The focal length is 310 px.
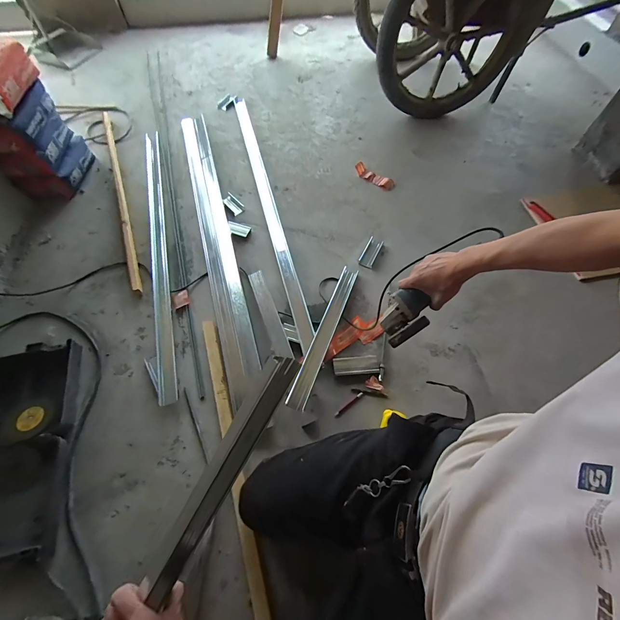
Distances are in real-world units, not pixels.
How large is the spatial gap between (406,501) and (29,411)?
899mm

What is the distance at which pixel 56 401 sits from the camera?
2.591 ft

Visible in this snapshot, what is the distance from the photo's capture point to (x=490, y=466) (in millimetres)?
347

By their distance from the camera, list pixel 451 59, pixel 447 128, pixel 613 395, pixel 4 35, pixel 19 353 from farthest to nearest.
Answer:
pixel 4 35, pixel 447 128, pixel 451 59, pixel 19 353, pixel 613 395

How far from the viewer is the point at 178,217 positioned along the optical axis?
114.2cm

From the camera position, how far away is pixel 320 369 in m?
0.841

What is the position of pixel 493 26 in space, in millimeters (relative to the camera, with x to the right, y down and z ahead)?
(695, -1072, 1166)

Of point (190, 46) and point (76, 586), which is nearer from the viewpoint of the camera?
point (76, 586)

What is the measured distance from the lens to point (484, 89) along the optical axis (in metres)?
1.435

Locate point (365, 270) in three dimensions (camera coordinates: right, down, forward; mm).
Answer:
(185, -133, 1031)

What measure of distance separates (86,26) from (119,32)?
0.176 metres

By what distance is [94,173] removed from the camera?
3.992ft

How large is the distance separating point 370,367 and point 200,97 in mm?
1479

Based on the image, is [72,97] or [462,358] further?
[72,97]

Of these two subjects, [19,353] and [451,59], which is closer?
[19,353]

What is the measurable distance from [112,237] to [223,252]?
1.300 feet

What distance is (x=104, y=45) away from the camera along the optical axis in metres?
1.622

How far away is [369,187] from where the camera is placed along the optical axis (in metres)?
1.197

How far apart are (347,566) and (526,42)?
75.67 inches

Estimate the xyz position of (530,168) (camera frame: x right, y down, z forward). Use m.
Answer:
(0.936, -0.601, 1.306)

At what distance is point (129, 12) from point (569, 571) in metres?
2.601

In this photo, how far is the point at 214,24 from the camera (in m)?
1.769

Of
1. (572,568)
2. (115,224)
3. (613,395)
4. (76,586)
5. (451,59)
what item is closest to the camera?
(572,568)
